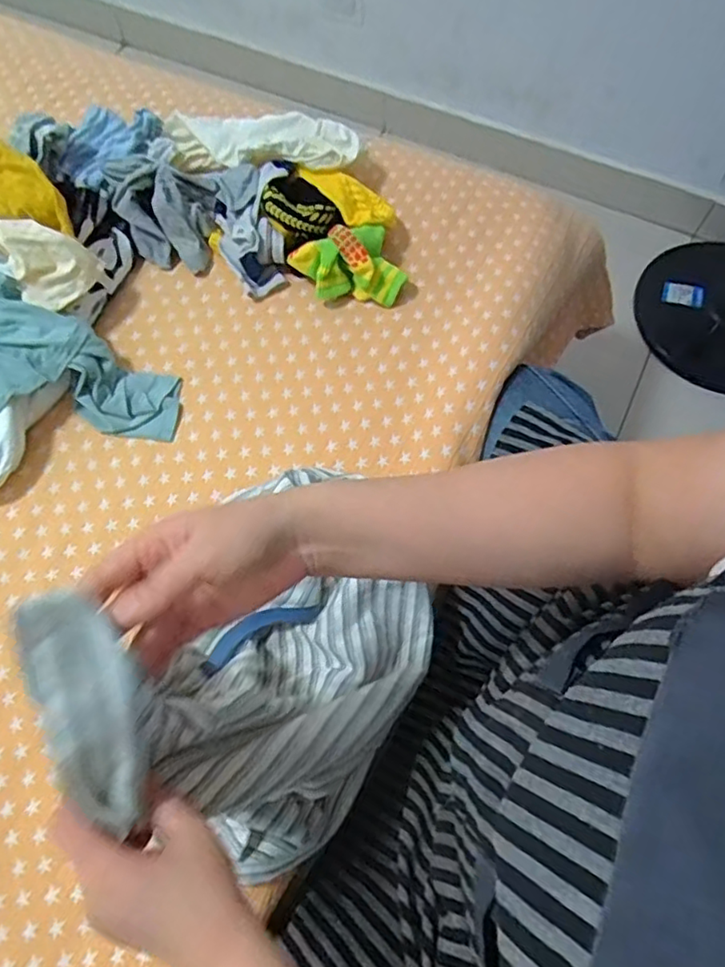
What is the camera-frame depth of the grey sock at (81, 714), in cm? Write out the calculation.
Edge pixels: (46, 593), (127, 837)
Real span parallel to the image plane ≈ 14.2 cm
Span in pixels = √((127 − 46)² + (837 − 593)²) = 257 px
Focal length ≈ 620 px
Depth = focal length × real span ÷ span in pixels = 620 × 14.2 ÷ 257 = 34.3 cm
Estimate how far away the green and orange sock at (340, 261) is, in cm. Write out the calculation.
Edge pixels: (290, 267), (398, 267)
Real span parallel to the image plane ≈ 13.0 cm
Span in pixels = 398 − 290 = 108 px
Depth = focal length × real span ÷ span in pixels = 620 × 13.0 ÷ 108 = 74.6 cm
